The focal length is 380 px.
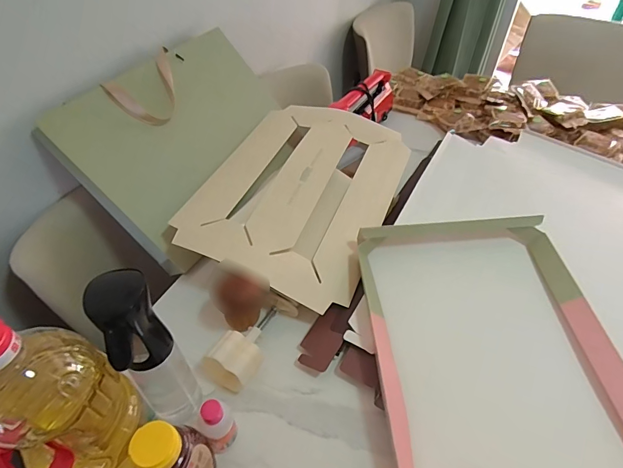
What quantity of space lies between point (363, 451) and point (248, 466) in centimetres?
13.9

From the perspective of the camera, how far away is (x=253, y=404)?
0.509 m

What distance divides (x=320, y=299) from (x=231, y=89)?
0.519 m

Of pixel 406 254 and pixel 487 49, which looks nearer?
pixel 406 254

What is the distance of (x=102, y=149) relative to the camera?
1.916ft

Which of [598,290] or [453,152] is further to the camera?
[453,152]

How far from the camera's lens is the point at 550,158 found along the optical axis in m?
0.809

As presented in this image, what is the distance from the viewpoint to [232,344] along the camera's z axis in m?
0.504

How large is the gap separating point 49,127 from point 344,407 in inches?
24.04

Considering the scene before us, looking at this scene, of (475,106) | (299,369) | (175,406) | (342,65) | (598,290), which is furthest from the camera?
(342,65)

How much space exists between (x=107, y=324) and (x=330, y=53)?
4.080 ft

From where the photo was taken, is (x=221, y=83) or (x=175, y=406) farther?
(x=221, y=83)

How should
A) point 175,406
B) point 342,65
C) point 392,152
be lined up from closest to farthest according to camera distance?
point 175,406
point 392,152
point 342,65

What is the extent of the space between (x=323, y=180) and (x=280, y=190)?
7.8 centimetres

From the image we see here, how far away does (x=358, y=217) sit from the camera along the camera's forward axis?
25.71 inches

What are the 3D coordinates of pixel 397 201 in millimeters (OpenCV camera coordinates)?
(172, -65, 762)

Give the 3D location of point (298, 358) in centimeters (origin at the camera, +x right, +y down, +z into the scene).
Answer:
(-1.8, 17.6, 54.3)

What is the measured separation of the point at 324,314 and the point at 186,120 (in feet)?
1.466

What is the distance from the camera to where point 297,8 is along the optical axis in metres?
1.094

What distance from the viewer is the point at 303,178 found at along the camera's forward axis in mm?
659

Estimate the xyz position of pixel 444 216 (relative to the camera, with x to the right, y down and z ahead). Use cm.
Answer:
(24.1, -3.2, 69.5)

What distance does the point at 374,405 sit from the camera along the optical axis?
497mm

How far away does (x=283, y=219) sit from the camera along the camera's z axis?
0.616m
